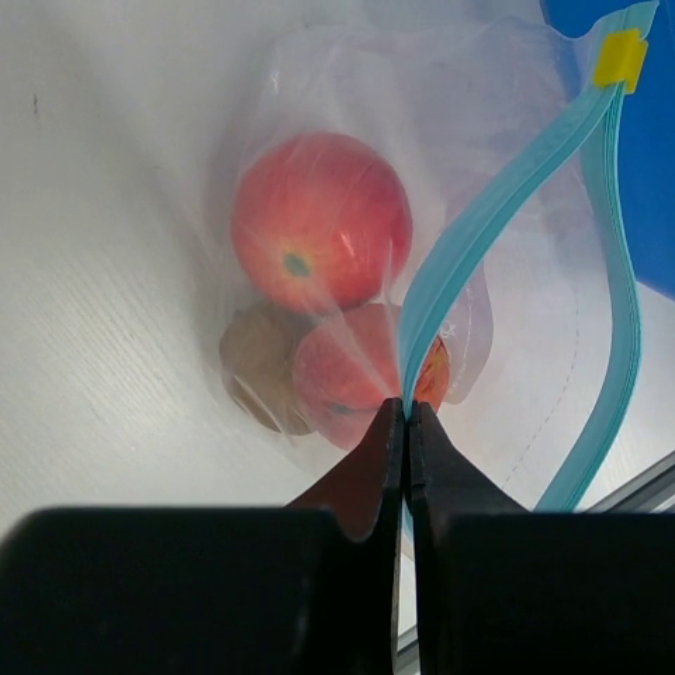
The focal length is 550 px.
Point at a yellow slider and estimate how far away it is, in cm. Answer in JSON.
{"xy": [619, 59], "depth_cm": 13.3}
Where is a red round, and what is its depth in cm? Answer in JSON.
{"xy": [319, 232], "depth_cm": 21.3}
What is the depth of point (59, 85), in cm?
23.4
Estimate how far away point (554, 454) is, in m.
0.40
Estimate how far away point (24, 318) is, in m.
0.26
